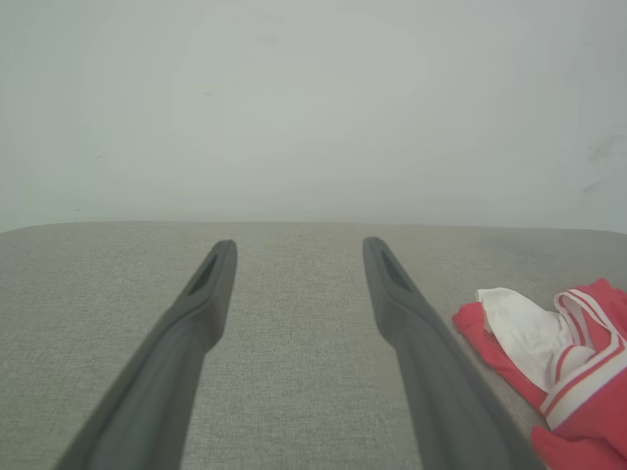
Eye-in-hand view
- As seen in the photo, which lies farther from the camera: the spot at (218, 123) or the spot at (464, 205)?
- the spot at (464, 205)
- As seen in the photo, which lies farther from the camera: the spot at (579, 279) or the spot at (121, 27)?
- the spot at (121, 27)
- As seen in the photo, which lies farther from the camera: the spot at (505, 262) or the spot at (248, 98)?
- the spot at (248, 98)
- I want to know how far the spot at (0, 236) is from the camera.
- 16.8 in
